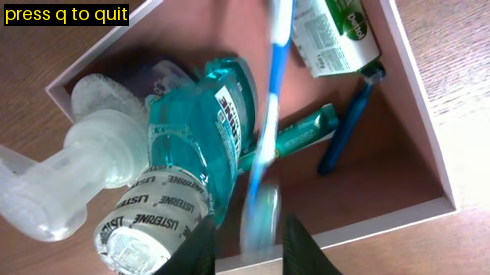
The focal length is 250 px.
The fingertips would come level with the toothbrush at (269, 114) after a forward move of 14.8 centimeters.
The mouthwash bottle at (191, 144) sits 4.0 centimeters from the gripper's fingertips.
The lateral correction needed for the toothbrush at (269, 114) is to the right.
